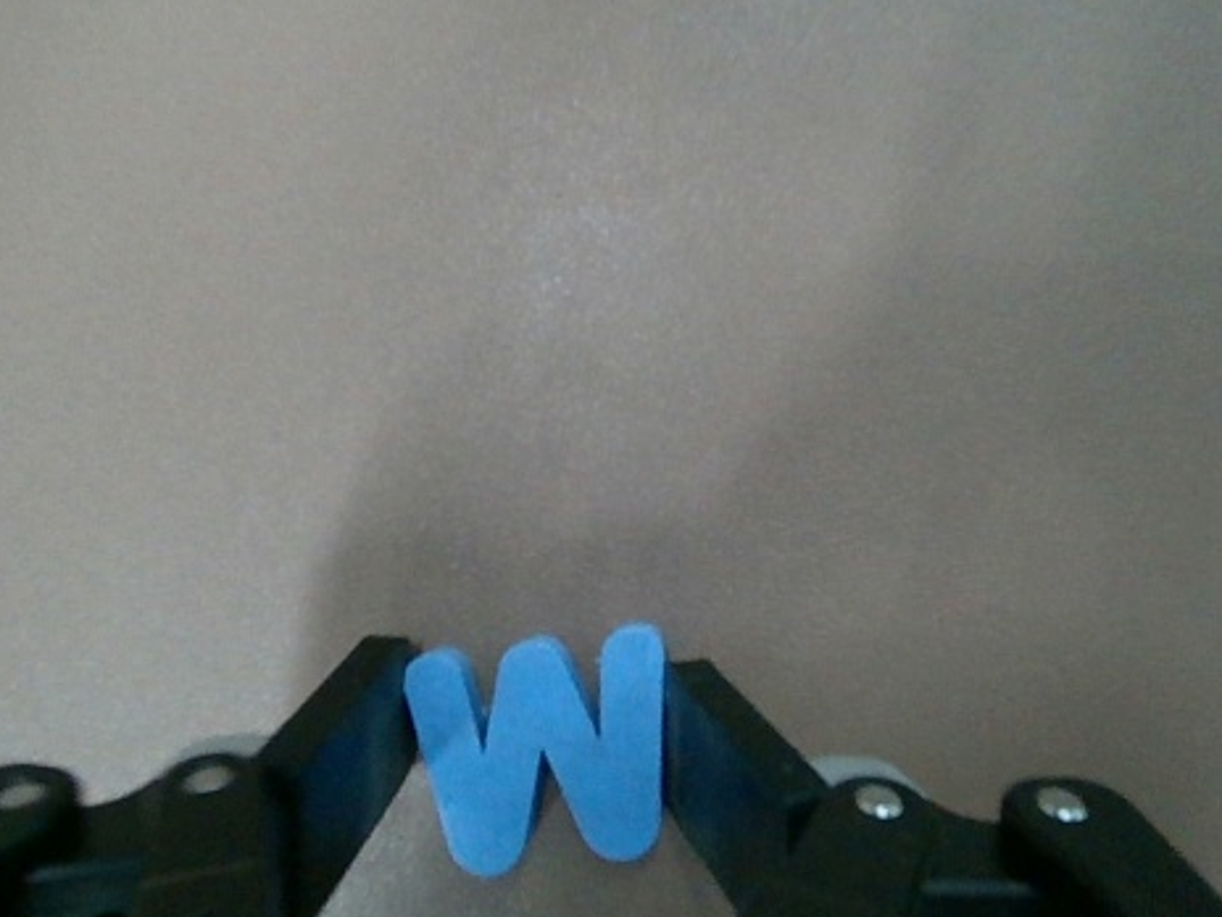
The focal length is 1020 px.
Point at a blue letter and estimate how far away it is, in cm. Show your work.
Position in the image: (485, 765)
Opposite edges: (429, 768), (661, 738)
Size in pixels = sqrt((661 - 429)^2 + (768 - 738)^2) = 234 px
Real size: about 3.3 cm
Distance from the camera = focal length * real size / size in pixels = 1020 * 3.3 / 234 = 14.4 cm
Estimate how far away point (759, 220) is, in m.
0.158
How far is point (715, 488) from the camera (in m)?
0.153
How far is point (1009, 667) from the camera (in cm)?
14.6
